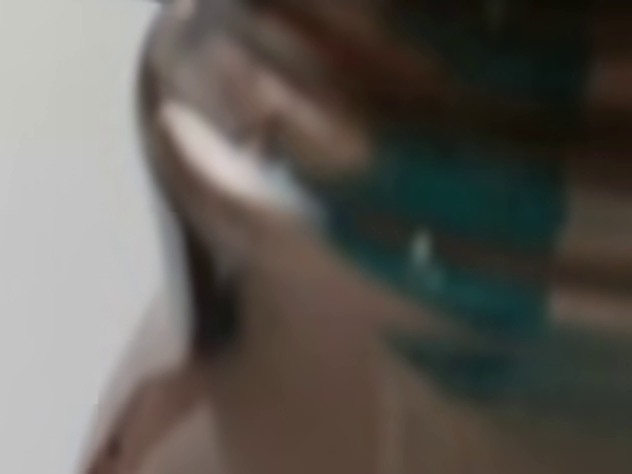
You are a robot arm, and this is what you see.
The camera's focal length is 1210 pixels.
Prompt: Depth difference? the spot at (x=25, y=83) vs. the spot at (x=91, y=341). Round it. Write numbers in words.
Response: ten centimetres

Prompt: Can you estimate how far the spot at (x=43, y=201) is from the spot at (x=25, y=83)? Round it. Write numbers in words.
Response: seven centimetres

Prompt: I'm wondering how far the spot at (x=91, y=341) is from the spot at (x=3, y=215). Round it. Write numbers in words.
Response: seven centimetres

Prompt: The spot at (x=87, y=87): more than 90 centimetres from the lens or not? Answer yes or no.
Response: no

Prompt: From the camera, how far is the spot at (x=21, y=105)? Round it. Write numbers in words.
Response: forty-two centimetres

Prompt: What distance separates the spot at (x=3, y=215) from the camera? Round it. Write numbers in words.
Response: thirty-seven centimetres

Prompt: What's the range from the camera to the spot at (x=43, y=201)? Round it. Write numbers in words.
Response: thirty-eight centimetres

